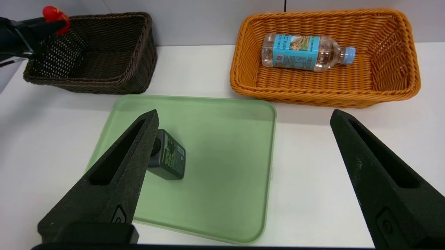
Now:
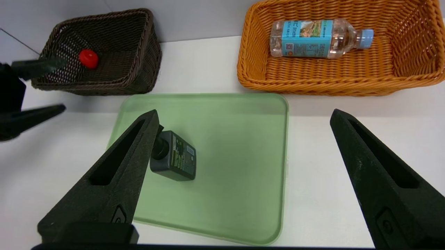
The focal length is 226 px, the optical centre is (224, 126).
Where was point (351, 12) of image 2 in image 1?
[337, 31]
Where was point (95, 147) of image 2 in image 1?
[84, 143]
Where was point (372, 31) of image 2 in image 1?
[354, 49]
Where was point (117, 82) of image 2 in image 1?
[112, 80]
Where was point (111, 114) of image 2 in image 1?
[103, 112]
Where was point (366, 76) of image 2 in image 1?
[348, 89]
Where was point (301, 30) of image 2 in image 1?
[291, 44]
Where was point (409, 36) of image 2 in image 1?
[386, 56]
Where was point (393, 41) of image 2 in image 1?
[373, 60]
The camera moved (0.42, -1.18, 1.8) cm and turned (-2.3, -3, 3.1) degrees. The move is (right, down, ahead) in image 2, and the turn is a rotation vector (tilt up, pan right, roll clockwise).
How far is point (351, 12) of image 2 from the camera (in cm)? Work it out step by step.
Same point in image 1: (337, 31)
Lens distortion: small
Without the rotation = (337, 31) rotated by (2.3, 3, -3.1) degrees = (349, 11)
Shift in x = 349 − 351 = -2 px, too small to triangulate
Depth by eye ≈ 41.3 cm
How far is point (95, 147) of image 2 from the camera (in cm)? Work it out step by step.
Same point in image 1: (84, 143)
Lens distortion: small
Without the rotation = (84, 143) rotated by (2.3, 3, -3.1) degrees = (101, 141)
Shift in x = 101 − 95 = 6 px, too small to triangulate
Depth by eye ≈ 52.5 cm
